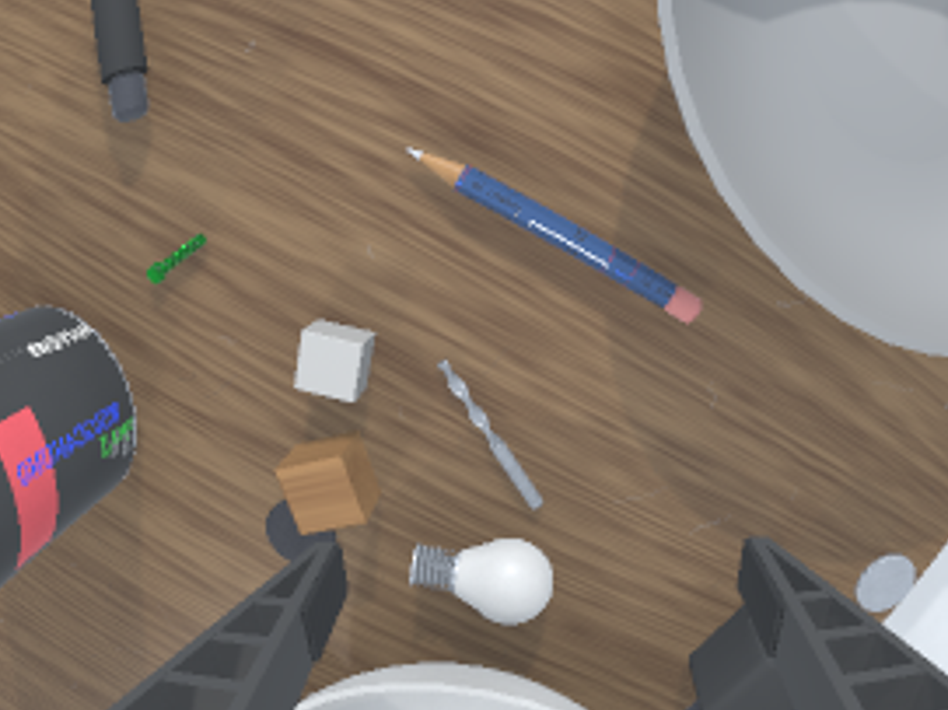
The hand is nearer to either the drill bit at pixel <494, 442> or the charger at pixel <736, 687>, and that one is the drill bit.
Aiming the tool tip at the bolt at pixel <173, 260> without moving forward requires 11.3 centimetres left and 5.1 centimetres up.
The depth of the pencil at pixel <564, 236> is 17.5 centimetres.
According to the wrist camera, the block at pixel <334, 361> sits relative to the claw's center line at 2.1 centimetres up.
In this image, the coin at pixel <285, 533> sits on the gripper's left.
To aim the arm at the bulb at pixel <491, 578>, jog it 1.5 centimetres left and 4.3 centimetres down.
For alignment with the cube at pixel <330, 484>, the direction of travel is left.
